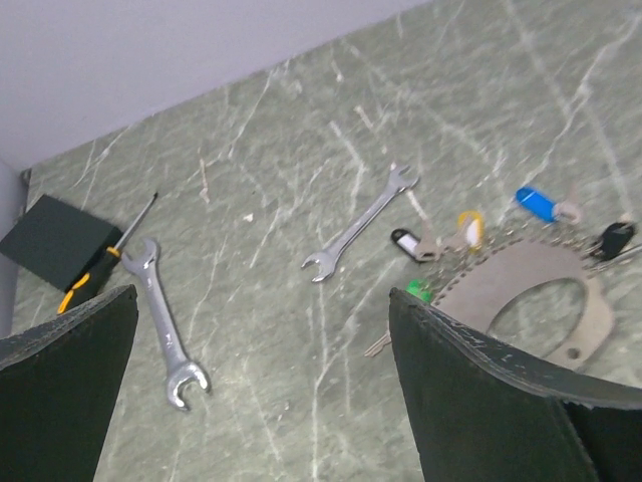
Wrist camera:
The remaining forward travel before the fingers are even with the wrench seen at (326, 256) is 19.9 cm.
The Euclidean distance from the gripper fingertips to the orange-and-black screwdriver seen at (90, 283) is 41.9 cm.
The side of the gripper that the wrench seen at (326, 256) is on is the right.
